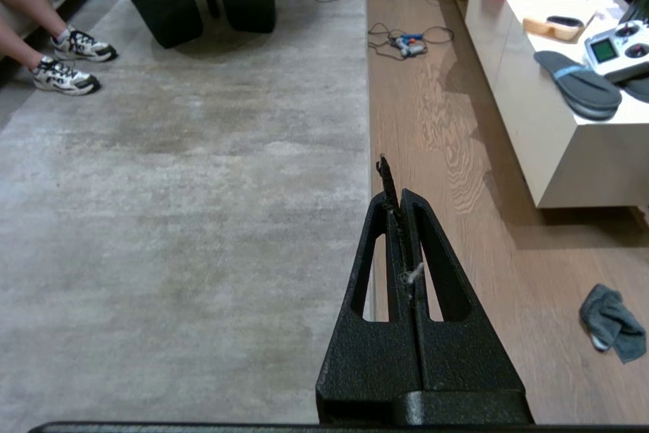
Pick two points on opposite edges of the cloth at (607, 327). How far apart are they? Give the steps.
Real size ≈ 11.3 cm
Edges: (592, 339), (630, 312)
Size in pixels = √((630 − 592)² + (339 − 312)²) = 47 px
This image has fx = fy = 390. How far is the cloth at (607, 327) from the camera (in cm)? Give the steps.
Distance from the camera = focal length × real size ÷ size in pixels = 390 × 11.3 ÷ 47 = 93.8 cm
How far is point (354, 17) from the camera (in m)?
2.029
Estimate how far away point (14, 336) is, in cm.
100.1
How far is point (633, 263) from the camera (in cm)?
110.4
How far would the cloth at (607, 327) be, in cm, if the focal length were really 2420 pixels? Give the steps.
Distance from the camera = focal length × real size ÷ size in pixels = 2420 × 11.3 ÷ 47 = 581.8 cm
